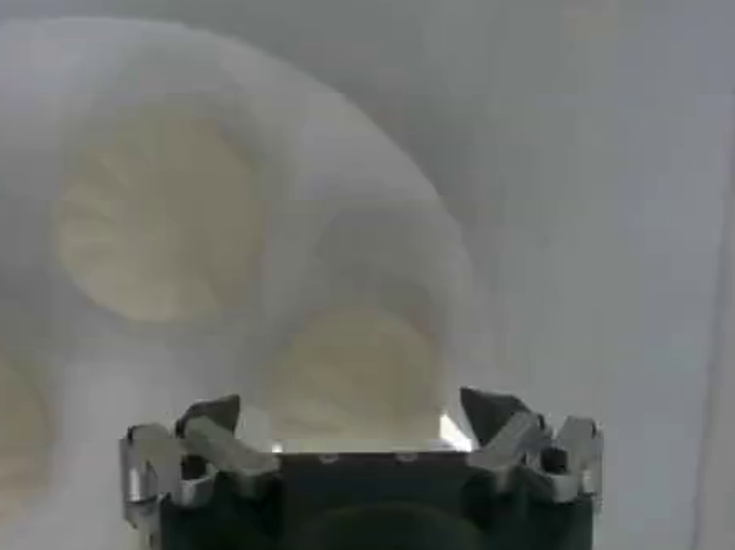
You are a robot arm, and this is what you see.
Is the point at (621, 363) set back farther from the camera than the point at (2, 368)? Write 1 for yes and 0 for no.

1

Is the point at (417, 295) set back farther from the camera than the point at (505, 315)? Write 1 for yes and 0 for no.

0

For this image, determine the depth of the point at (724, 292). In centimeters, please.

36.9

